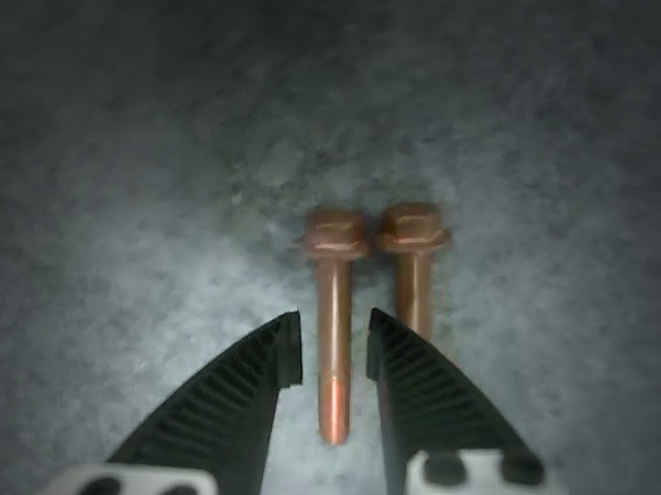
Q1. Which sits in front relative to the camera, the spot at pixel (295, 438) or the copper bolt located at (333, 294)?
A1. the copper bolt located at (333, 294)

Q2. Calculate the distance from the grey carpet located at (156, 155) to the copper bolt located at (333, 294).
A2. 6.3 centimetres

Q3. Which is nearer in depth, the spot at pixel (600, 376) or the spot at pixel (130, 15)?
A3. the spot at pixel (130, 15)

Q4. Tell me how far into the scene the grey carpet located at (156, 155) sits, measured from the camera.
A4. 13.2 centimetres

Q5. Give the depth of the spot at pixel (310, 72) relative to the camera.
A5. 12.5 centimetres

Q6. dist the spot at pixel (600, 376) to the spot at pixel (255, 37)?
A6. 14.3 centimetres

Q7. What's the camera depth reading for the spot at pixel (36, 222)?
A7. 13.9 centimetres

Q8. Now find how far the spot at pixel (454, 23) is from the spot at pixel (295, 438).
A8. 13.4 centimetres

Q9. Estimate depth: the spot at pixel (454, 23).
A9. 12.0 centimetres

